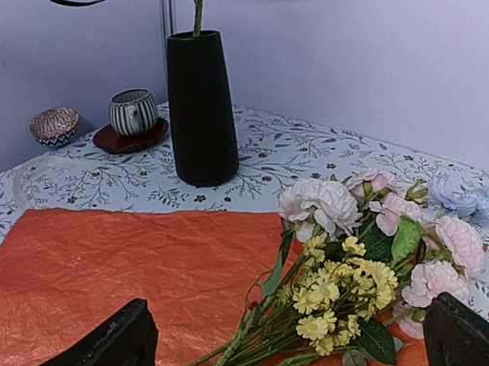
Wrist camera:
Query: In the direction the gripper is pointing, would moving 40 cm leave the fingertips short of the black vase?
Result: No.
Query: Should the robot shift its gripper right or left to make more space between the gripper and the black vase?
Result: Right.
